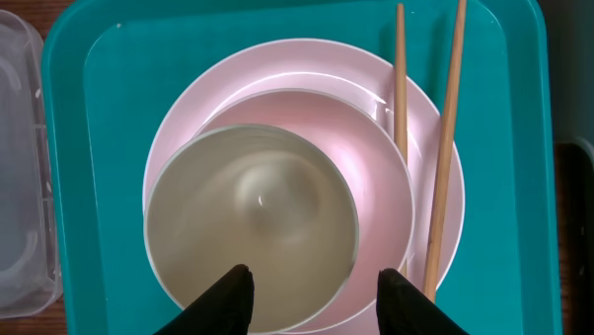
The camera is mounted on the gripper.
The pink bowl at <334, 125> — how far ahead of the fingertips along the approach axis in cm? -> 9.5
You're looking through the wrist camera. How would you move to aim straight at the pink bowl at <334, 125> in cm? -> right: 1.0, up: 1.7
teleop check: sideways distance from claw to the round pale pink plate at <328, 67> in cm? -> right: 0.7
Relative to where the hand is now, is the teal tray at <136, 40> left or right? -> left
In the picture from the camera on the wrist, what's the up/down difference between the round pale pink plate at <328, 67> and the gripper's direction line in cm? -> up: 4.3
